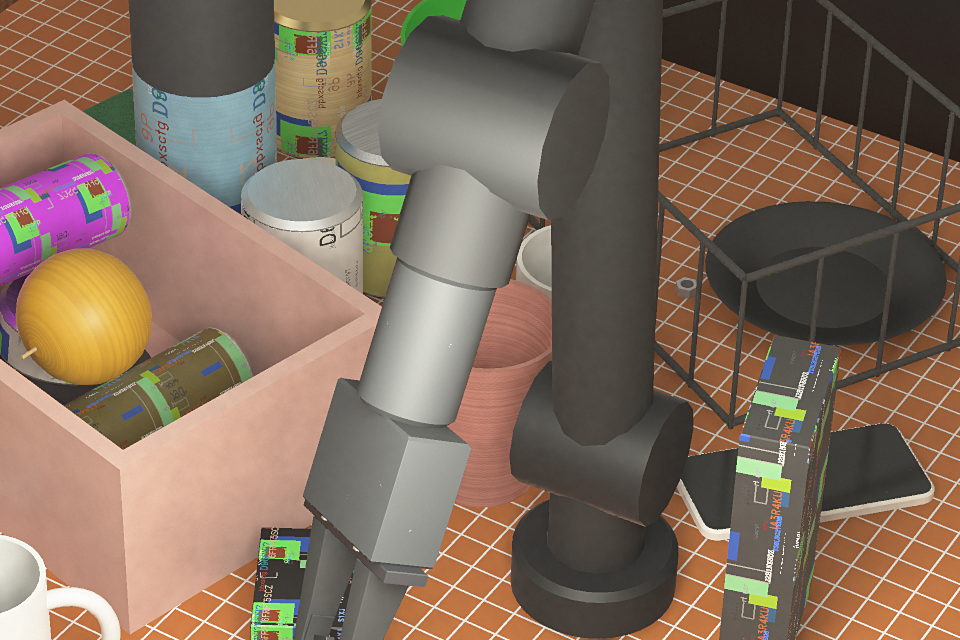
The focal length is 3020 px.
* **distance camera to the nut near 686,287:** 6.4 ft
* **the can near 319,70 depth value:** 6.6 ft
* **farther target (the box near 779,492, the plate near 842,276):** the plate
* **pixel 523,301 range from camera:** 5.8 ft
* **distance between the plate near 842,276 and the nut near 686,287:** 0.3 ft
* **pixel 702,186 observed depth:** 6.7 ft
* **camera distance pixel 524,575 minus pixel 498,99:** 1.3 ft
